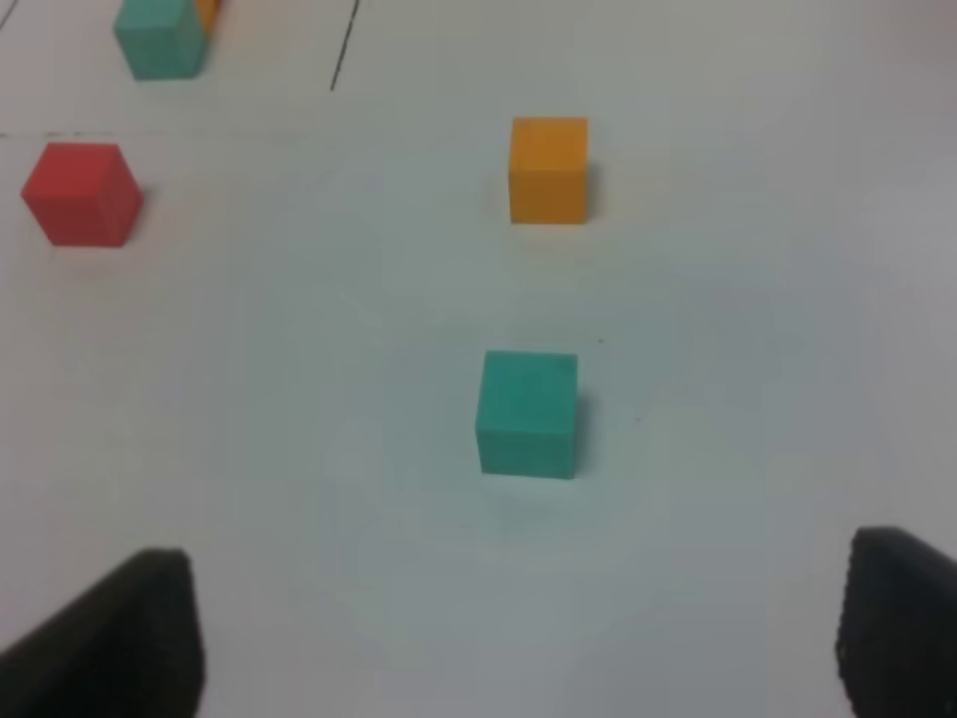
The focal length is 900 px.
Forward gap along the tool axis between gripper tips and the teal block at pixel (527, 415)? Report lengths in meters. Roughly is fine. Around 0.23 m to go.
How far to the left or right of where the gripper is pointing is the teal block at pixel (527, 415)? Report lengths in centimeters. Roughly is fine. It's 2 cm to the right.
